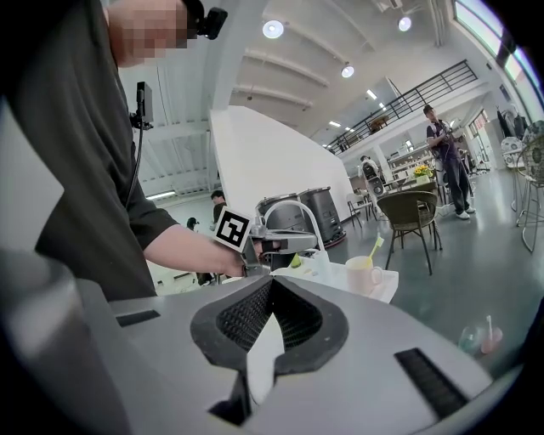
Give a pixel on any cup, and its distance along the optical axis in meters. column 367, row 274, 0.3 metres
distance from camera to point column 280, row 159? I'd estimate 2.6 metres.
